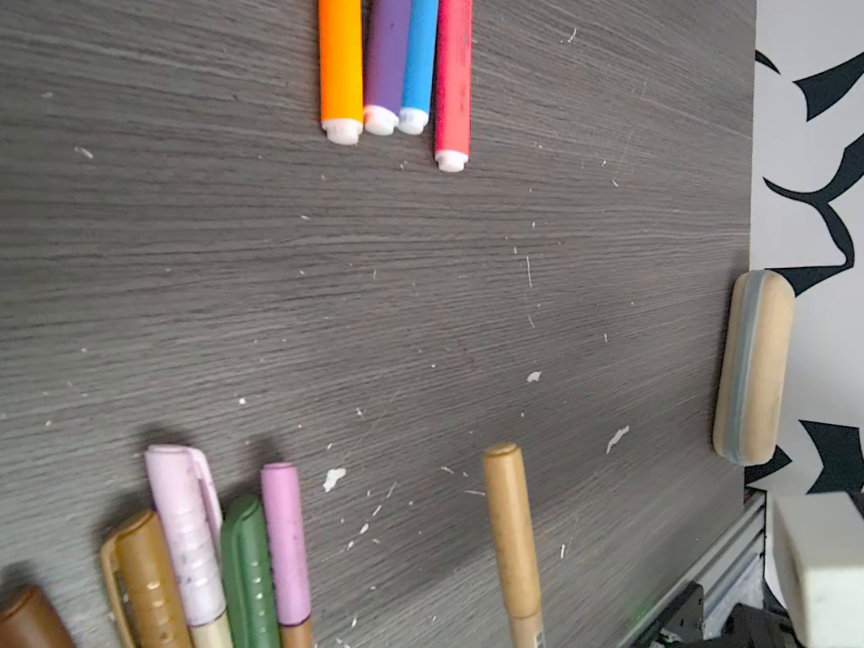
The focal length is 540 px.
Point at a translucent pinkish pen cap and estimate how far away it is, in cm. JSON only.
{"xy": [282, 480], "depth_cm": 19.4}
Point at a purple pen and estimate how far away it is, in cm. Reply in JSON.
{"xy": [384, 57], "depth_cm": 21.5}
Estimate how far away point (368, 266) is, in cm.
23.1
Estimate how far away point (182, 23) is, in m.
0.173
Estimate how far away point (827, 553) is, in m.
0.141
